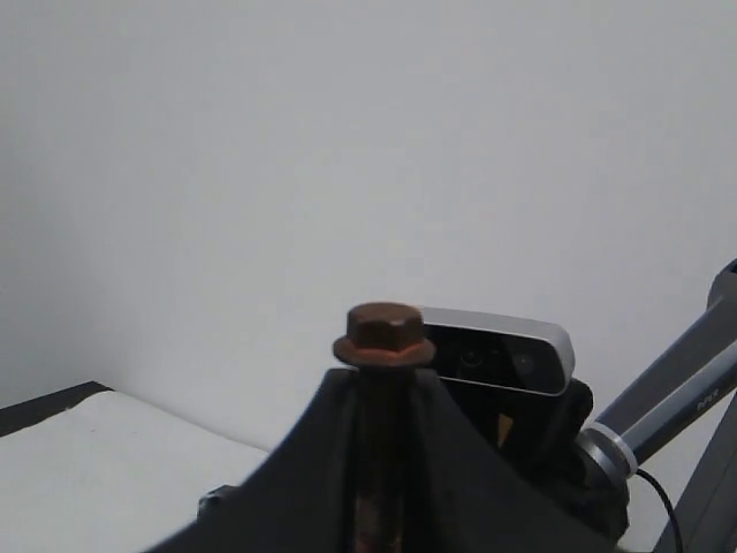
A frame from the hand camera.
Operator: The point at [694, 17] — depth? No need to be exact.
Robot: roughly 531 millimeters
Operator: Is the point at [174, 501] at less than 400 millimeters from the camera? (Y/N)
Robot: N
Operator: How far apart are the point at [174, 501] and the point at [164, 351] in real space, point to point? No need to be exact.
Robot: roughly 213 millimeters
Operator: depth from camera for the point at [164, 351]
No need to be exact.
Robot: roughly 782 millimeters
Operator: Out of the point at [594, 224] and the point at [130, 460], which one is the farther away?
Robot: the point at [130, 460]
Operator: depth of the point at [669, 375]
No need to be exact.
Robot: roughly 387 millimeters
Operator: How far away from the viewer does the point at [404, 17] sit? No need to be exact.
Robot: roughly 608 millimeters
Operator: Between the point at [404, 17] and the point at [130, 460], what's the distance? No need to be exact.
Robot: roughly 600 millimeters
